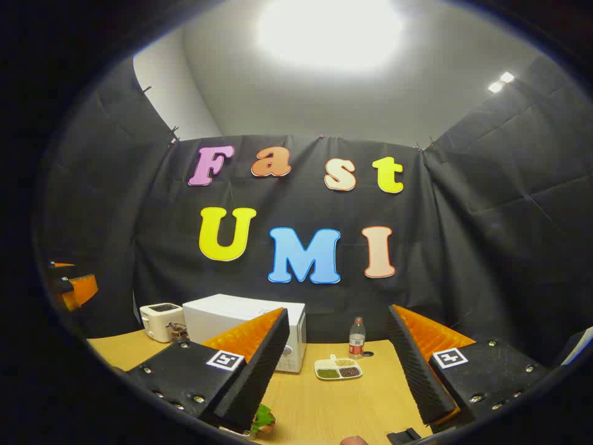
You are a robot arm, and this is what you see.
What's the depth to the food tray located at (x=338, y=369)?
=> around 50.1 cm
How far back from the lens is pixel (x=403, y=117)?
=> around 176.9 cm
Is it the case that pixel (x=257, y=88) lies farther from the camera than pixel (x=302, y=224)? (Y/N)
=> Y
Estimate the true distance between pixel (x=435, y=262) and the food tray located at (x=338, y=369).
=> around 77.9 cm
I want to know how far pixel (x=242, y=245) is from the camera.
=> around 98.3 cm
